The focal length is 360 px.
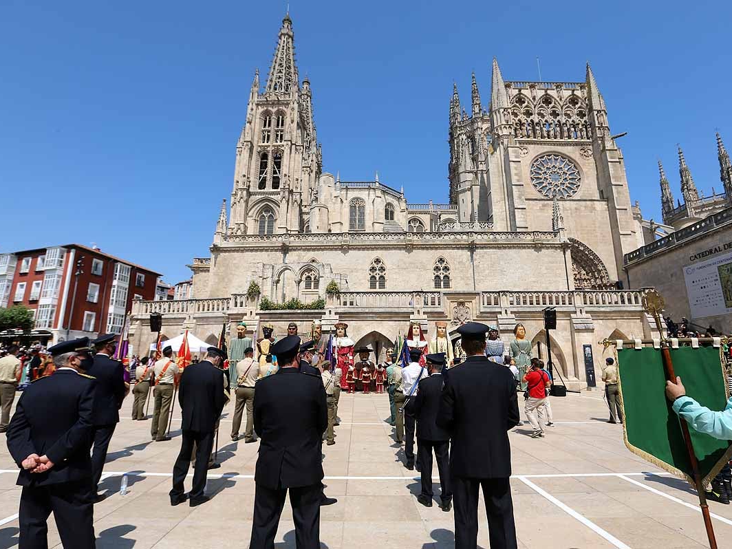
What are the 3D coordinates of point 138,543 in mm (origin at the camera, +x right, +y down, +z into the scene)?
(-2283, 2699, 3691)

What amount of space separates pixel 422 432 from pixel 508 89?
4518 cm

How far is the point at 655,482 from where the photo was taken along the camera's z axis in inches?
219

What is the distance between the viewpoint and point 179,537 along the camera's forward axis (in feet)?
12.5

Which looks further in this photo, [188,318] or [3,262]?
[3,262]

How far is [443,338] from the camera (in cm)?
942

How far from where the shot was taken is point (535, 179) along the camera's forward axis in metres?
37.8

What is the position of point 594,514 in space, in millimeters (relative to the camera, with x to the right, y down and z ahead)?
(2753, 2899, 4345)

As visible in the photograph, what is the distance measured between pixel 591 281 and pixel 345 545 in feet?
124

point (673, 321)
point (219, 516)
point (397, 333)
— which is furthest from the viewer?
point (673, 321)

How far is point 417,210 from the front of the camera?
167 feet

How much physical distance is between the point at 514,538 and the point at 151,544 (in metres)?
3.50

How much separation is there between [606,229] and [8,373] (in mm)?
42477

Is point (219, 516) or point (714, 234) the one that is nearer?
point (219, 516)

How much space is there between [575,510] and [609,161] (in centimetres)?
4139

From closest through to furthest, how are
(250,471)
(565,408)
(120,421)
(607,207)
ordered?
1. (250,471)
2. (120,421)
3. (565,408)
4. (607,207)

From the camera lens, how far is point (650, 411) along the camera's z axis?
3.15 m

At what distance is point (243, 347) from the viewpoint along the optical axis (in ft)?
39.0

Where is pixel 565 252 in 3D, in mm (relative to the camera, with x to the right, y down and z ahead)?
(14056, -1585, 25423)

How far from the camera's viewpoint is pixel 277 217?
148ft

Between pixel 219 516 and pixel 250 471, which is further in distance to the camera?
pixel 250 471

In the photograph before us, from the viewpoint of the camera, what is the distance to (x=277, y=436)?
10.3 ft

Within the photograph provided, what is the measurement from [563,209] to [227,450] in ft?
126
